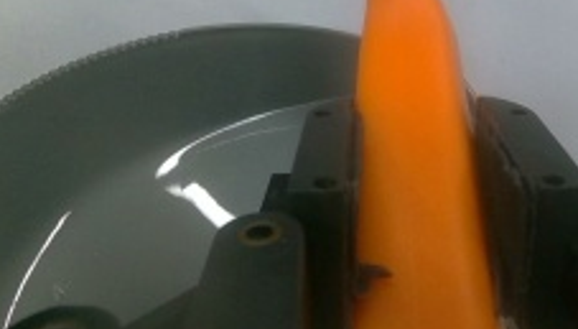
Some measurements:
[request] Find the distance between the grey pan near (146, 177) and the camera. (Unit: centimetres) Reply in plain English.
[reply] Measured from the camera, the grey pan near (146, 177) is 19.7 centimeters away.
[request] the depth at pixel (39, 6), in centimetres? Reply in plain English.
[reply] The distance from the camera to pixel (39, 6) comes out to 27.8 centimeters.
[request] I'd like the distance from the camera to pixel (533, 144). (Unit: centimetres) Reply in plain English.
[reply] The z-distance from the camera to pixel (533, 144) is 8.4 centimeters.
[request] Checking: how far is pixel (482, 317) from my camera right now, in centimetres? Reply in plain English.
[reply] The range from the camera to pixel (482, 317) is 7.8 centimeters.
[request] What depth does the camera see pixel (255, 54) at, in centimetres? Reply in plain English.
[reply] The picture puts pixel (255, 54) at a depth of 19.7 centimeters.
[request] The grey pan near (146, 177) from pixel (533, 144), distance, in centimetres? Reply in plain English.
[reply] The real-world distance between the grey pan near (146, 177) and pixel (533, 144) is approximately 14.2 centimeters.
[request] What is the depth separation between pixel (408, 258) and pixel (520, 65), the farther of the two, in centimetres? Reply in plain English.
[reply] The depth of pixel (520, 65) exceeds that of pixel (408, 258) by 10.5 centimeters.
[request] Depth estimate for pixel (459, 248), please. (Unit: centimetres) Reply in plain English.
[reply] The depth of pixel (459, 248) is 8.3 centimeters.
